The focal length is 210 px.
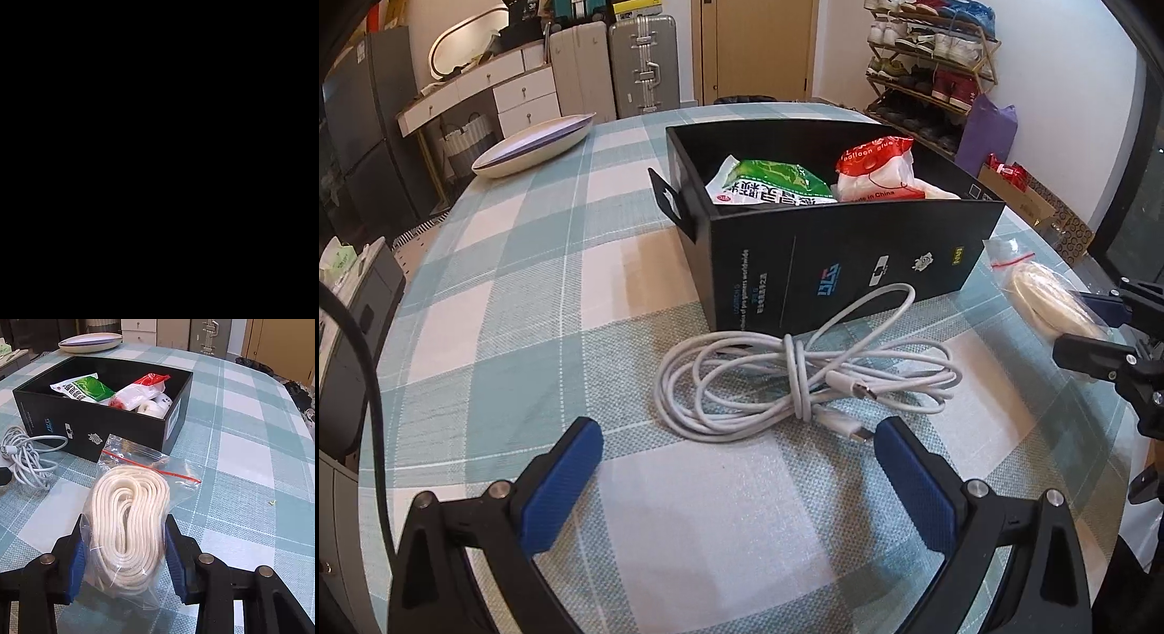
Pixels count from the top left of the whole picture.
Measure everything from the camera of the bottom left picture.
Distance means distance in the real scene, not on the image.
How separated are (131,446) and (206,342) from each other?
5.862ft

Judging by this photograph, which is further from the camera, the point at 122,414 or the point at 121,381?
the point at 121,381

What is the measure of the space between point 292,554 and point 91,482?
21.7cm

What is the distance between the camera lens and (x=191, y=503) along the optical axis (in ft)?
0.630

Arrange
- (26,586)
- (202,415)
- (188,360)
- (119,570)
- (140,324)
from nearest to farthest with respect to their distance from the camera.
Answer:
(26,586) < (119,570) < (202,415) < (188,360) < (140,324)

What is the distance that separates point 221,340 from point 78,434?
1783 mm

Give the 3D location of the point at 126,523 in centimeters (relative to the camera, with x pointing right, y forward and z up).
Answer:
(-1.7, 11.0, -2.6)

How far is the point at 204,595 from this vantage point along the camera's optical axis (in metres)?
0.067

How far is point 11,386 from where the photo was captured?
0.335 meters

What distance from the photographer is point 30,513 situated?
0.536ft

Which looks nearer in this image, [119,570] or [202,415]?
[119,570]

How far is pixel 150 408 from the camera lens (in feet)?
0.614

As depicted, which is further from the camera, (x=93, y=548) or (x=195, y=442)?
(x=195, y=442)

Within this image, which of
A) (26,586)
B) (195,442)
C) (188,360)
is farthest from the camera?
(188,360)

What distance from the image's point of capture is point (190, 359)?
1.564 ft

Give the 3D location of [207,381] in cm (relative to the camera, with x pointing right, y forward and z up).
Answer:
(10.9, 38.3, 19.1)

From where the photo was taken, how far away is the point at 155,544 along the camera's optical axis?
0.337 feet

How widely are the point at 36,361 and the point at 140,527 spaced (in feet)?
1.890

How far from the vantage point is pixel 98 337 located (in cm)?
54.0

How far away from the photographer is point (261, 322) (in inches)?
58.65

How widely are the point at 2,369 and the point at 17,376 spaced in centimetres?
64.0

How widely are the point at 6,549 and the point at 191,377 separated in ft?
0.835

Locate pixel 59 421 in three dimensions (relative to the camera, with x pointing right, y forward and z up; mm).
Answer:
(-97, 184, 55)
